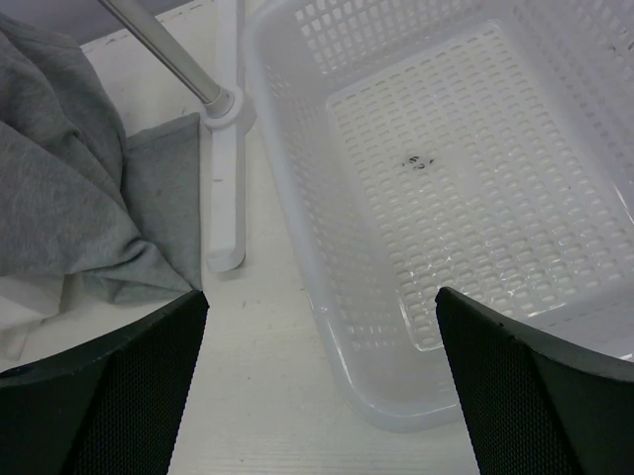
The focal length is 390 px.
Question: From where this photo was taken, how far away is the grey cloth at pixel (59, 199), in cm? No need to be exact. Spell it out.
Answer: thirty-five centimetres

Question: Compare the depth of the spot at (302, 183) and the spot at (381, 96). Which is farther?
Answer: the spot at (381, 96)

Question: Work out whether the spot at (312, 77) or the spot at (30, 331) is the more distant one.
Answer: the spot at (30, 331)

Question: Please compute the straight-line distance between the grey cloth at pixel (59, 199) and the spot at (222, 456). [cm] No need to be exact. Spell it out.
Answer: twenty-seven centimetres

